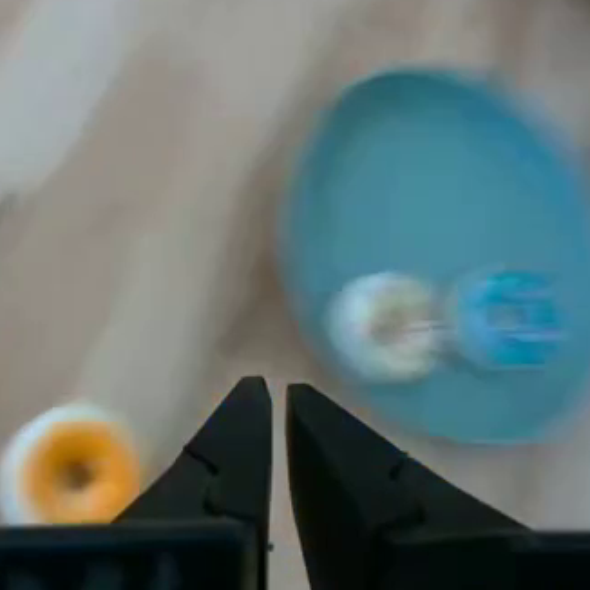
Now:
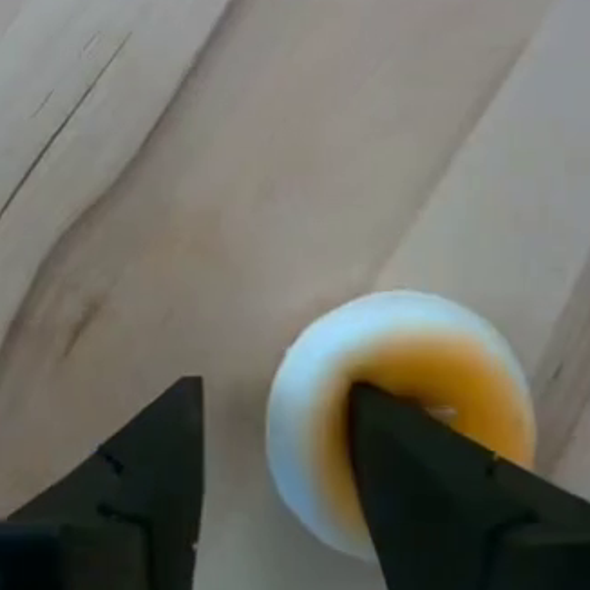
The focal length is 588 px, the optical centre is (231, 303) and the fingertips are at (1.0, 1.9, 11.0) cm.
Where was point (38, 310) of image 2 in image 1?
out of view
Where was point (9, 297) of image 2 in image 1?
out of view
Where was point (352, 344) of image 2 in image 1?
[42, 432]
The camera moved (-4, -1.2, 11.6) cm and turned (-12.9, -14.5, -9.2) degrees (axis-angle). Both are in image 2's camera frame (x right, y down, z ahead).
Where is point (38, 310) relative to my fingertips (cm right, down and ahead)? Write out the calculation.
Match in image 1: out of view, so can't triangulate
Depth by eye ≈ 11.1 cm
Right of the camera = (x − centre x) × depth ÷ focal length = (38 − 231) × 11.1 ÷ 588 = -3.6 cm
Down from the camera = (y − centre y) × depth ÷ focal length = (310 − 303) × 11.1 ÷ 588 = 0.1 cm
Offset = (right, down, depth) − fingertips = (-3.6, 0.1, 11.1) − (1.0, 1.9, 11.0) = (-4.6, -1.8, 0.1) cm
Between the fingers? maybe
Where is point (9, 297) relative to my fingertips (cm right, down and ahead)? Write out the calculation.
Match in image 1: out of view, so can't triangulate
Depth by eye ≈ 11.1 cm
Right of the camera = (x − centre x) × depth ÷ focal length = (9 − 231) × 11.1 ÷ 588 = -4.2 cm
Down from the camera = (y − centre y) × depth ÷ focal length = (297 − 303) × 11.1 ÷ 588 = -0.1 cm
Offset = (right, down, depth) − fingertips = (-4.2, -0.1, 11.1) − (1.0, 1.9, 11.0) = (-5.2, -2.0, 0.1) cm
Between the fingers? no
